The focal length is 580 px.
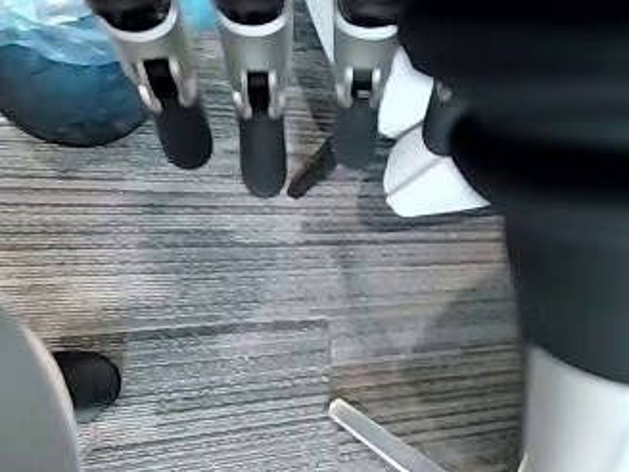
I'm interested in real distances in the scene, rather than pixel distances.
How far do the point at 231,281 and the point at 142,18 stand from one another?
0.495m

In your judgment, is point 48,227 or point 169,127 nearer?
point 169,127

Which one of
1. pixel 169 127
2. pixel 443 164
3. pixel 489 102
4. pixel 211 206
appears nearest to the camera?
pixel 489 102

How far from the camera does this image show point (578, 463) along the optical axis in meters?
0.077

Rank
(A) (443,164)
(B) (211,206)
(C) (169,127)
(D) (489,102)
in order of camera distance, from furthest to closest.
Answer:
1. (B) (211,206)
2. (A) (443,164)
3. (C) (169,127)
4. (D) (489,102)

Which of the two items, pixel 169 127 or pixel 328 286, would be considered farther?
pixel 328 286

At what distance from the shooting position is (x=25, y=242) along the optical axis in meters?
0.536

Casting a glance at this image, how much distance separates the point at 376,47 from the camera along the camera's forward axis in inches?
5.42

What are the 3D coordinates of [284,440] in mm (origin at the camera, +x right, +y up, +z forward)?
(-30, -213, 587)

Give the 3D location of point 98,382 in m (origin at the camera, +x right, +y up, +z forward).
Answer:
(-0.192, -0.131, 0.510)

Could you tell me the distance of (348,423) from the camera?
0.592 meters

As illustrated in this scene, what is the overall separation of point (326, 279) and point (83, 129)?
0.936 feet

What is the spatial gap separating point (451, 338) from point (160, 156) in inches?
15.35

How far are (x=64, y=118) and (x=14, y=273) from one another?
149 millimetres

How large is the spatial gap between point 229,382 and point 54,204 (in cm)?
24.0

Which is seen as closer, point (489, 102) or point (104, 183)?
point (489, 102)

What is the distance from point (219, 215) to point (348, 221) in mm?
148

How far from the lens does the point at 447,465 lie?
0.647 m

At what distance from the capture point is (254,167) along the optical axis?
196 millimetres

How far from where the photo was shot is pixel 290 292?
0.621 meters

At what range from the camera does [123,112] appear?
0.523m

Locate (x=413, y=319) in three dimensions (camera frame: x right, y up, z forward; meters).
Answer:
(0.117, -0.098, 0.668)

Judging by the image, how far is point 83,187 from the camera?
0.565 metres
